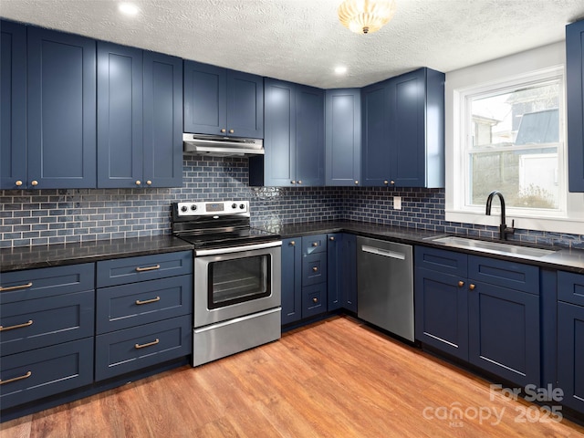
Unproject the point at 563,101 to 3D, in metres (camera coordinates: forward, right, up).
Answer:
(2.56, 2.00, 0.86)

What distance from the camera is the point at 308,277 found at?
3387 mm

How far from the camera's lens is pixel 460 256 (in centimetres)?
256

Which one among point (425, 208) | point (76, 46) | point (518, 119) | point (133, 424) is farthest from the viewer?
point (425, 208)

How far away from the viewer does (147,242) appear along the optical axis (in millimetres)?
2713

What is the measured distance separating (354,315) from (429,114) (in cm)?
207

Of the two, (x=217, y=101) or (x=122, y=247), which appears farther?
(x=217, y=101)

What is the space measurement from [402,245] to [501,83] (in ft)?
5.16

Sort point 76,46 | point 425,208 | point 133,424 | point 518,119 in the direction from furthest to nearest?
1. point 425,208
2. point 518,119
3. point 76,46
4. point 133,424

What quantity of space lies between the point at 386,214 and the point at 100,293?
9.35ft

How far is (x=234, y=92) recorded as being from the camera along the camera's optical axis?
10.2 feet

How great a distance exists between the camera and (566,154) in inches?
100

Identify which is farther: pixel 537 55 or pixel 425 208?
pixel 425 208

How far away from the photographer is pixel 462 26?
2.27 meters

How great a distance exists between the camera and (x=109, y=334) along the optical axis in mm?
2322

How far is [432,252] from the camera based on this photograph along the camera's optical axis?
2762 millimetres

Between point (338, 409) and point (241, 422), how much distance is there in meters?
0.60

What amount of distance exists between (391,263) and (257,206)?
148cm

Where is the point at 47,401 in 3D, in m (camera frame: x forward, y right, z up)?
(2.16, -1.52, -1.13)

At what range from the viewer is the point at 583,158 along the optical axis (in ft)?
7.22

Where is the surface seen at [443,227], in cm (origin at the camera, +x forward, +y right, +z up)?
(332, 144, -8)

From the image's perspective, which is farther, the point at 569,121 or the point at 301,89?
the point at 301,89

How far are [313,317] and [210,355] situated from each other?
1.16 m
